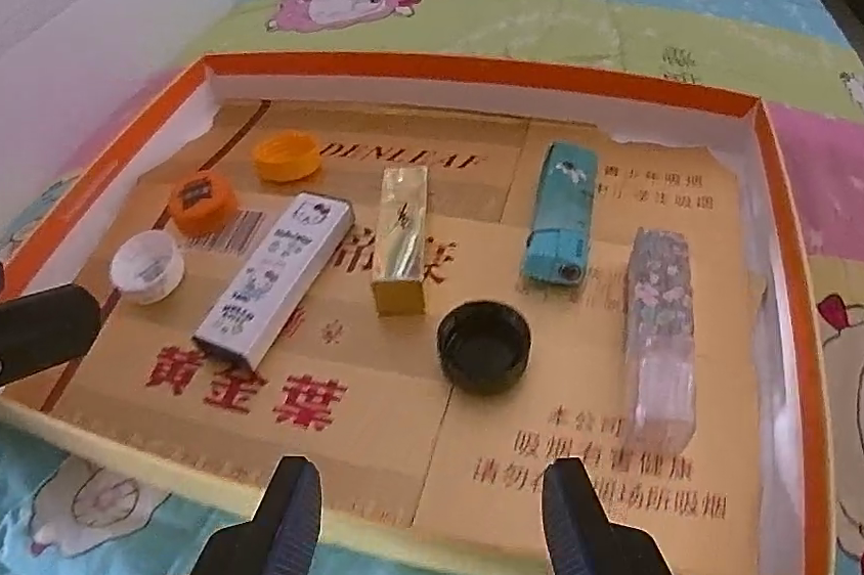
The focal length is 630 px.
1. Can you tell me if the black bottle cap at <484, 341> is too wide for a gripper that opens to 1.8cm?
yes
2. In the image, to move the black bottle cap at <484, 341> to the teal lighter, is the direction down or up?
up
